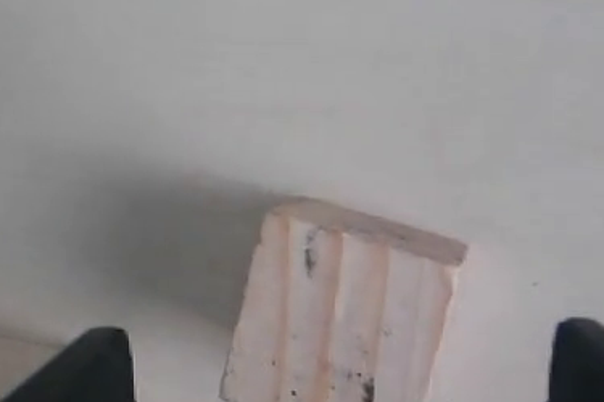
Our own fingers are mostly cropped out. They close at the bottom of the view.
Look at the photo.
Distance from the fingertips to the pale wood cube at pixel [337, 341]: seventy-one millimetres.
